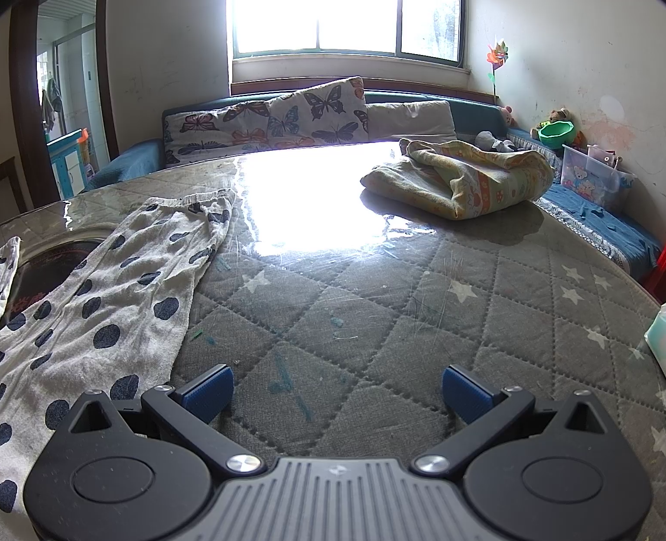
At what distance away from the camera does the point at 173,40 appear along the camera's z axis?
1.392m

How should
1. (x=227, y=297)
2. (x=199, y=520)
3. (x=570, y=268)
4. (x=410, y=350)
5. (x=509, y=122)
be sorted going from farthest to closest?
1. (x=509, y=122)
2. (x=570, y=268)
3. (x=227, y=297)
4. (x=410, y=350)
5. (x=199, y=520)

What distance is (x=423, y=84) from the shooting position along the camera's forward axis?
7.015ft

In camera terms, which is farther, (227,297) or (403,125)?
(403,125)

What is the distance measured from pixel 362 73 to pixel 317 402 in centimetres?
275.3

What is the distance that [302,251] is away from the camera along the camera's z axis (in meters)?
0.257

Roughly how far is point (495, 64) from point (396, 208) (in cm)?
234.3

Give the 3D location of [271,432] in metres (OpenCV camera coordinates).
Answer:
(-0.028, 0.073, 0.131)

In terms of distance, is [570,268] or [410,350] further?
[570,268]

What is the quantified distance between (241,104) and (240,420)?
1.780 meters

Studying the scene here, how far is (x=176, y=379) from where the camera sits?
0.506 feet

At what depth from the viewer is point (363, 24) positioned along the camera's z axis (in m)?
2.142

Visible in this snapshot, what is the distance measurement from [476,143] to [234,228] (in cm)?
209.9

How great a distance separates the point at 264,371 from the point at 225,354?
1.04 inches

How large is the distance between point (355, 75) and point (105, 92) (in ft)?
6.200

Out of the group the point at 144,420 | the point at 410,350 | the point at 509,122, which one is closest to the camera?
the point at 144,420

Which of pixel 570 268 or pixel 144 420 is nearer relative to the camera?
pixel 144 420

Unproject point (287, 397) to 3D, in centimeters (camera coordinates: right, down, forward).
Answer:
(-2.2, 6.2, 14.7)

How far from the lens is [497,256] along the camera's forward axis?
257 mm

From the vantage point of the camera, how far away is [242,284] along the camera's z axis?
222mm

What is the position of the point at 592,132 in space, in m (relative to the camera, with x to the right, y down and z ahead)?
(1.560, -0.881, 1.339)

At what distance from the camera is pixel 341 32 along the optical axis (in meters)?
2.169

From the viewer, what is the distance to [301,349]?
172 mm
